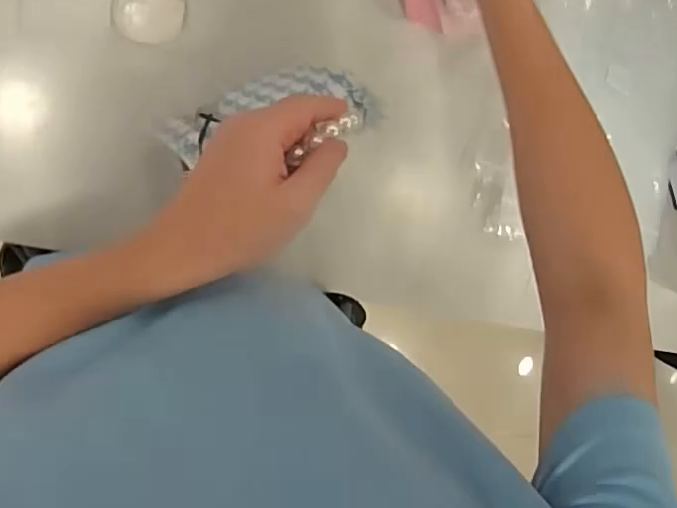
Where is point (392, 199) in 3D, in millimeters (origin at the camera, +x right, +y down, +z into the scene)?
(56, -56, 632)

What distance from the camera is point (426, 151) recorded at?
2.008 feet

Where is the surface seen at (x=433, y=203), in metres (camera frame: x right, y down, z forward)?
(0.101, -0.052, 0.638)

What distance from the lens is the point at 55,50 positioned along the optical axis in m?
0.444

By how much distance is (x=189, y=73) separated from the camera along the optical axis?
49.3cm

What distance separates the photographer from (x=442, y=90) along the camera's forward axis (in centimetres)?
58.0

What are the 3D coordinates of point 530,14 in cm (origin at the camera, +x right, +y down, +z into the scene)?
(14.1, -16.5, 39.3)

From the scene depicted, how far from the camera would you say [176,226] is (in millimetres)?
329

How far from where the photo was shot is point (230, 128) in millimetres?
329

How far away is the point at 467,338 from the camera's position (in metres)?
1.411

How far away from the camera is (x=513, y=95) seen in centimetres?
40.8

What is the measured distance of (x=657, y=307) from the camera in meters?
0.743

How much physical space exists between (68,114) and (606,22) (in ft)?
2.033
